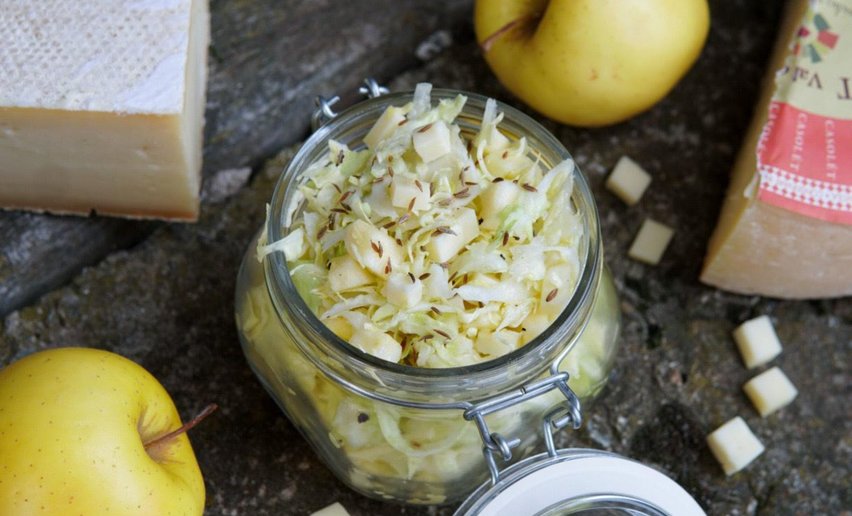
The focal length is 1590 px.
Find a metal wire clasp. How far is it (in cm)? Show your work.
Pixel: (516, 398)
Endpoints: (482, 440), (575, 394)
Span in pixels = sqrt((575 - 482)**2 + (440 - 394)**2) = 104 px
Real span ~ 3.0 cm
Depth = focal length * real span / span in pixels = 1590 * 3.0 / 104 = 45.9 cm
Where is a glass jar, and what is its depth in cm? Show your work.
Pixel: (422, 402)
Endpoints: (242, 342), (611, 363)
Span in pixels = sqrt((611 - 242)**2 + (363 - 342)**2) = 370 px
Real span ~ 11.0 cm
Depth = focal length * real span / span in pixels = 1590 * 11.0 / 370 = 47.3 cm
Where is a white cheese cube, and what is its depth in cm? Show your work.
Pixel: (734, 445)
Endpoints: (726, 423), (742, 468)
Span in pixels = sqrt((742 - 726)**2 + (468 - 423)**2) = 48 px
Real span ~ 1.6 cm
Depth = focal length * real span / span in pixels = 1590 * 1.6 / 48 = 53.0 cm
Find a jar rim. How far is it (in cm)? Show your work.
Pixel: (400, 370)
Endpoints: (268, 256), (601, 247)
Span in pixels = sqrt((601 - 268)**2 + (256 - 247)**2) = 333 px
Real span ~ 9.6 cm
Depth = focal length * real span / span in pixels = 1590 * 9.6 / 333 = 45.8 cm
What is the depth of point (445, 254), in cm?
45.1
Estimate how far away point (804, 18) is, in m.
0.562
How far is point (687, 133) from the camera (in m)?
0.599
